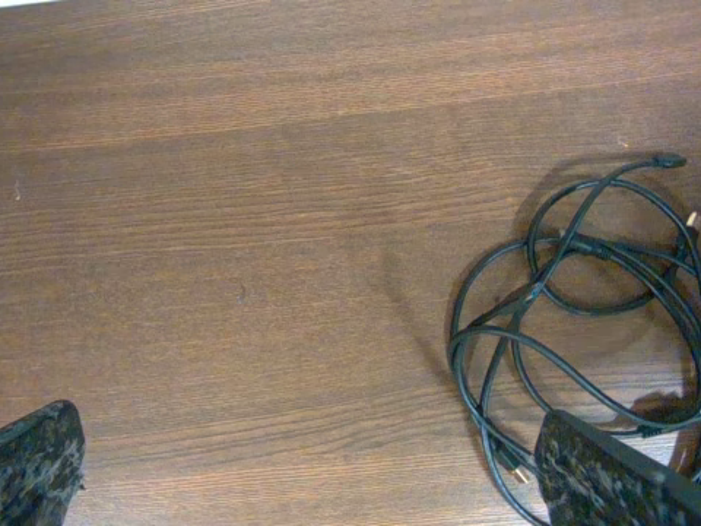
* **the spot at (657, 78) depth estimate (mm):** 424
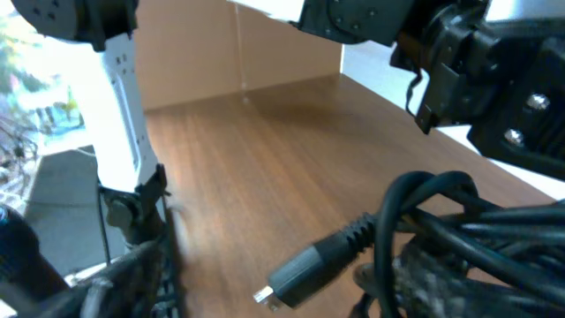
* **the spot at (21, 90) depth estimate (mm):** 2140
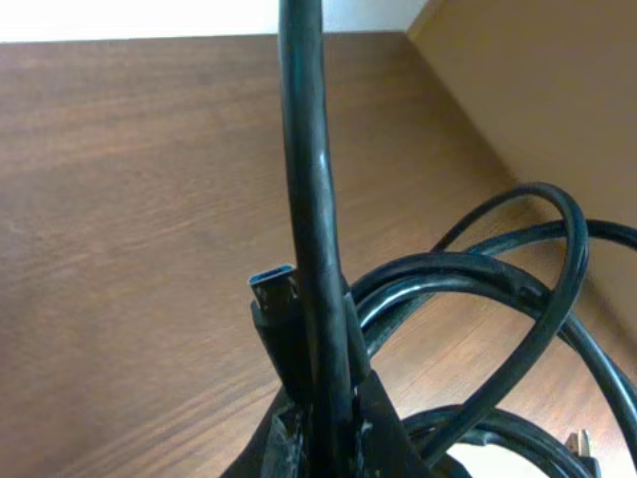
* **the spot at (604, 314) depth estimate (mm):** 678
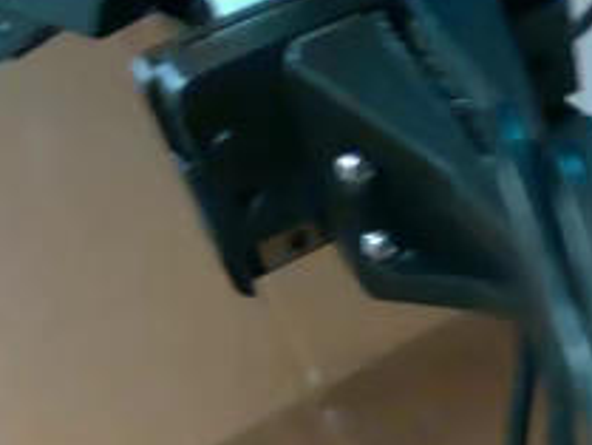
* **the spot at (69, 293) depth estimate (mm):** 1001
